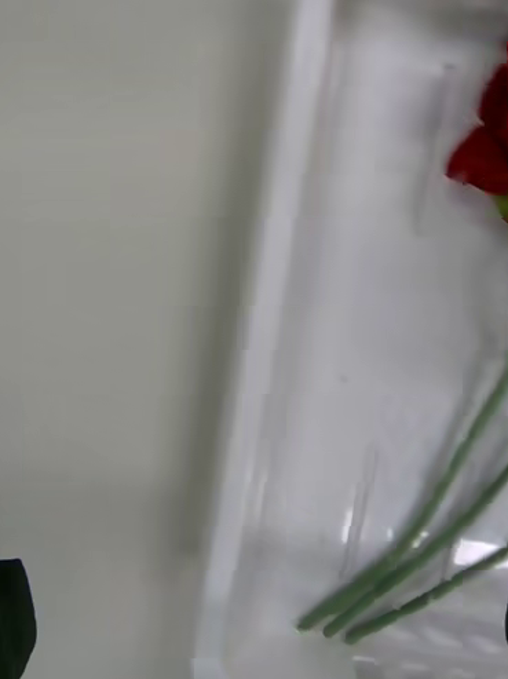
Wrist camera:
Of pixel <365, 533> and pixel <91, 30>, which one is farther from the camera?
pixel <365, 533>

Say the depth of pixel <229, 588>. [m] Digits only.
0.250

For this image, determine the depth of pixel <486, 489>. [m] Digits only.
0.266

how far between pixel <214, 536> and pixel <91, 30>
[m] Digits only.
0.234

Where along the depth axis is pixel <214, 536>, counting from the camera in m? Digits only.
0.245

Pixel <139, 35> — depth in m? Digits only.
0.237

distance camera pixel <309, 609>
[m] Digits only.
0.284

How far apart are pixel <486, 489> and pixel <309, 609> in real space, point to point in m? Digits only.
0.109

